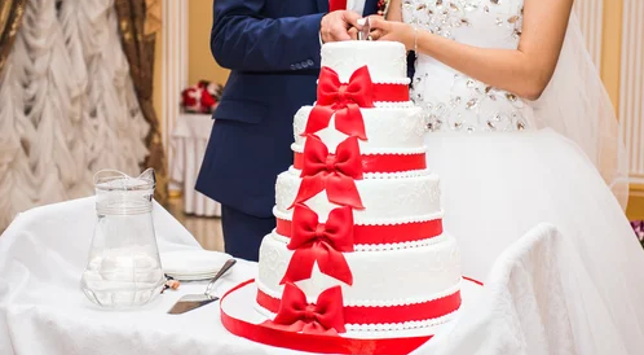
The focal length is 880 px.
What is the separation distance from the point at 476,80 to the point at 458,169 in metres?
0.26

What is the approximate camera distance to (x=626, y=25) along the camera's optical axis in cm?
868

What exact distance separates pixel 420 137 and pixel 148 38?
23.9ft

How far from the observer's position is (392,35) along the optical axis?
2.13 metres

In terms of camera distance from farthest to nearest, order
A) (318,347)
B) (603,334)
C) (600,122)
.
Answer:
1. (600,122)
2. (603,334)
3. (318,347)

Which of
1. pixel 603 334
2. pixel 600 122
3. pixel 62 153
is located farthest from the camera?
pixel 62 153

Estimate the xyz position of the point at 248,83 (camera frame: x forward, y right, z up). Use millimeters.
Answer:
(2646, -220, 282)

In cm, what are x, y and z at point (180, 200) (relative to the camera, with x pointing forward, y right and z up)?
(942, -152, -24)

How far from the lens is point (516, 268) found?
53.0 inches

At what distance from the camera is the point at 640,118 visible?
875 centimetres

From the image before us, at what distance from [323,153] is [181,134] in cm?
752

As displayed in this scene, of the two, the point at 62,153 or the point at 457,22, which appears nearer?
the point at 457,22

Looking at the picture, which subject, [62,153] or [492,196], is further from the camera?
[62,153]

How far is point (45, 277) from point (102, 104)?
633 cm

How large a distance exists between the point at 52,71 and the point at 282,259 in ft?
20.1

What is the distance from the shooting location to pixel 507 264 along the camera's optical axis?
1.32 m

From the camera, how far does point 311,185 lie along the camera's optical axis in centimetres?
156

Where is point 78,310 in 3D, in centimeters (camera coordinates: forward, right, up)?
(164, -45, -25)

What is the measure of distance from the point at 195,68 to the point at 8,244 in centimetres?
879

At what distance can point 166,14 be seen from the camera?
9289 mm

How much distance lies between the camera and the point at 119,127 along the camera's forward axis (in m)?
8.18

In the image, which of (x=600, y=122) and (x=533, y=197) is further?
(x=600, y=122)

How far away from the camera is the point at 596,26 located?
878 centimetres
